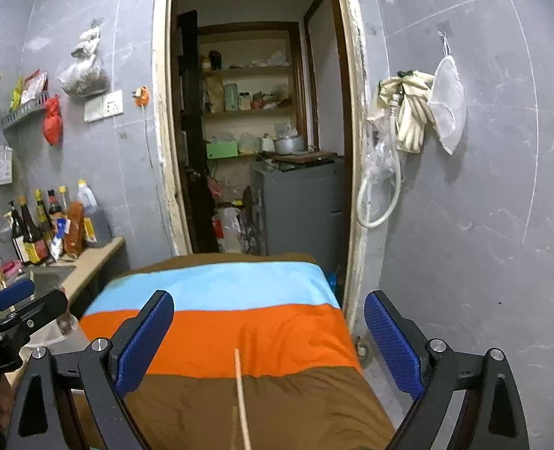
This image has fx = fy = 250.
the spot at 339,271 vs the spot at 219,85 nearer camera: the spot at 339,271
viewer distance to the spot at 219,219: 1.81 m
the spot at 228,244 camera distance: 1.84 m
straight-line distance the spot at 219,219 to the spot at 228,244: 0.20 m
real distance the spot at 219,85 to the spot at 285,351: 2.09 m
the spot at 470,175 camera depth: 0.49 m
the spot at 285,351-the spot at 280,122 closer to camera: the spot at 285,351
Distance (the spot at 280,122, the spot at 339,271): 1.43 m
